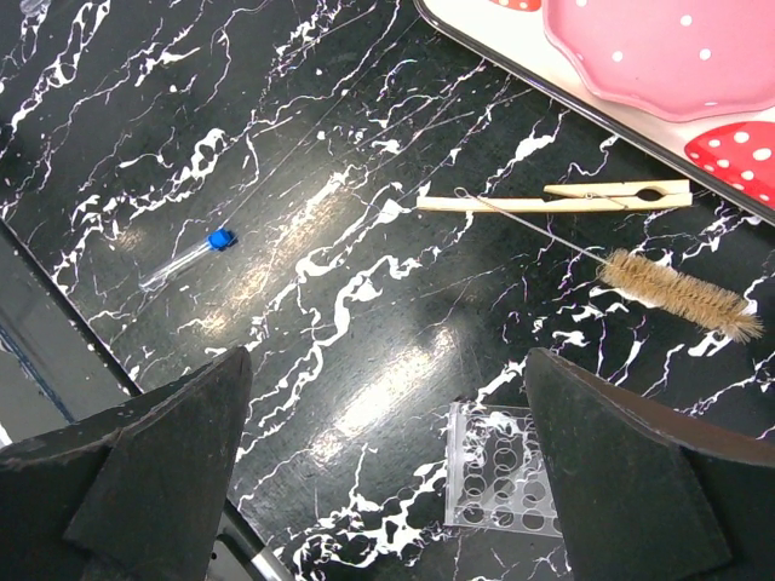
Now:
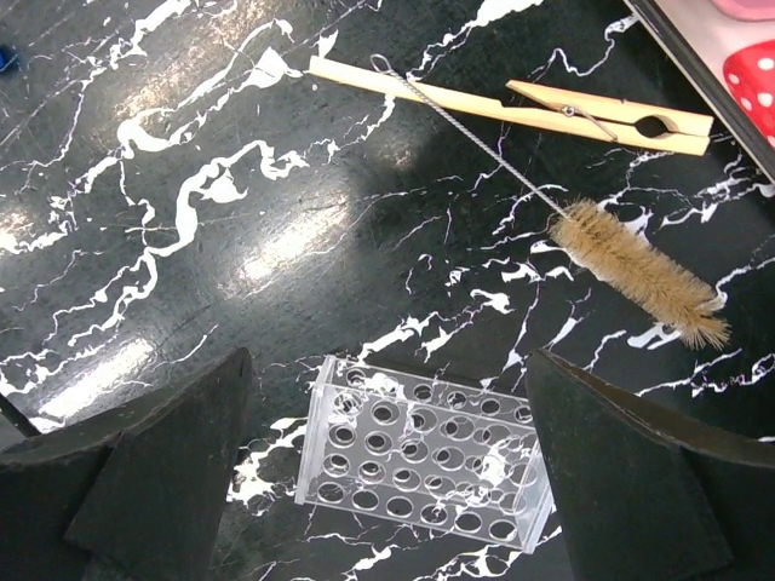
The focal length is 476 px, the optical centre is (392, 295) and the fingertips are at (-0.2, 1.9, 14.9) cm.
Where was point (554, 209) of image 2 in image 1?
[598, 260]
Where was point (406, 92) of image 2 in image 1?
[479, 206]
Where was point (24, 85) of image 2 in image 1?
[241, 250]
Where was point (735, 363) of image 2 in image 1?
out of view
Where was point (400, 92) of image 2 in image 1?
[475, 208]
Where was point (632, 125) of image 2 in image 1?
[635, 195]
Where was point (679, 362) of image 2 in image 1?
[739, 363]
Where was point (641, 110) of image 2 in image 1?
[637, 186]
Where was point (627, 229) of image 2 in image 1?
[656, 264]
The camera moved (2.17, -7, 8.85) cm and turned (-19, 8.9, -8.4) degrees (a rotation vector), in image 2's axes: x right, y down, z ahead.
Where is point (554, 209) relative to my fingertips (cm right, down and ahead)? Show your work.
Same point in image 1: (598, 260)
Lens distortion: small
Corrected for the turn = (598, 260) rotated by (19, -8.9, 8.4) degrees = (541, 125)
Shift in y = 125 - 209 = -84 px
Pixels from centre = 125 - 295 = -170 px
Depth = (focal length * move down - pixels from centre * move ahead) / shift = (476 * (-7) - (-170) * 8.85) / (-84) = (-3332 - (-1504.5)) / (-84) = -1827.5 / (-84) = 21.8 cm
Right of the camera = (x - centre x) * depth / focal length = (554 - 392) * 21.8 / 476 = 7.4 cm
Down from the camera = (y - centre y) * depth / focal length = (209 - 295) * 21.8 / 476 = -3.9 cm
From the fingertips = (right, down, depth) - fingertips = (7.4, -3.9, 21.8) - (-0.2, 1.9, 14.9) = (7.6, -5.8, 6.9) cm
Would the fingertips close on that exact spot? no
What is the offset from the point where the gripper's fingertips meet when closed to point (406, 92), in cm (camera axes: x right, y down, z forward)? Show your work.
Same point in image 1: (479, 206)
Lens distortion: small
Corrected for the turn = (479, 206) rotated by (19, -8.9, 8.4) degrees = (435, 39)
Shift in y = 39 - 92 = -53 px
Pixels from centre = 39 - 295 = -256 px
Depth = (focal length * move down - pixels from centre * move ahead) / shift = (476 * (-7) - (-256) * 8.85) / (-53) = (-3332 - (-2265.6)) / (-53) = -1066.4 / (-53) = 20.1 cm
Right of the camera = (x - centre x) * depth / focal length = (406 - 392) * 20.1 / 476 = 0.6 cm
Down from the camera = (y - centre y) * depth / focal length = (92 - 295) * 20.1 / 476 = -8.6 cm
From the fingertips = (right, down, depth) - fingertips = (0.6, -8.6, 20.1) - (-0.2, 1.9, 14.9) = (0.8, -10.5, 5.2) cm
Would the fingertips close on that exact spot? no
